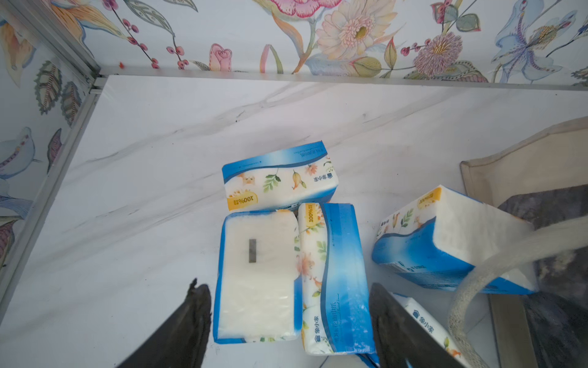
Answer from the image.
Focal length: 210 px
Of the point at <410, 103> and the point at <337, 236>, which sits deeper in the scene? The point at <410, 103>.
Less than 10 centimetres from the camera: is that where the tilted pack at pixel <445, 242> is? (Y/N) N.
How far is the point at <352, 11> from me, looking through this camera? 35.5 centimetres.
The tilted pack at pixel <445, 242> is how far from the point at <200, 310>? 20.1 centimetres.
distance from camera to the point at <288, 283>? 16.6 centimetres.
